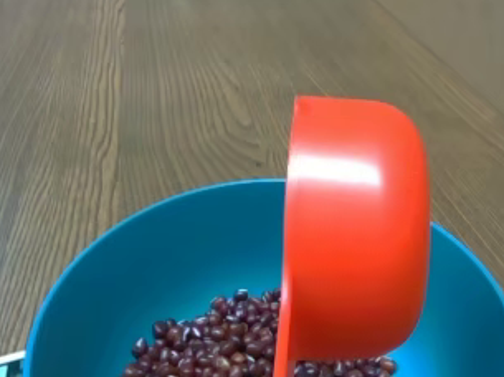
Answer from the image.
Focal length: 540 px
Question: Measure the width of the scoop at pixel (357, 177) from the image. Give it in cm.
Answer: Roughly 2.9 cm.

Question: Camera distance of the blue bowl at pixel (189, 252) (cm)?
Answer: The blue bowl at pixel (189, 252) sits about 25.0 cm away.

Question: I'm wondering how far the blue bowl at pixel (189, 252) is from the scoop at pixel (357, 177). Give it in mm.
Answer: That's roughly 161 mm.

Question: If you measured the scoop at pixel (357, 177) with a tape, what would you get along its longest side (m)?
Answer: Somewhere around 0.054 m.

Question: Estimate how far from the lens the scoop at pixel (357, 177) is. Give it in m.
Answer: 0.103 m from the camera.

